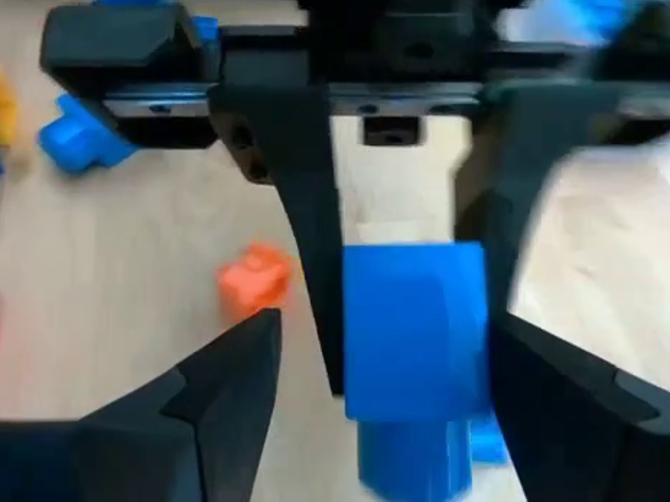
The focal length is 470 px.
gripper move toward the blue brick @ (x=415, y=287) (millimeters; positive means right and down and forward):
8, -8, 2
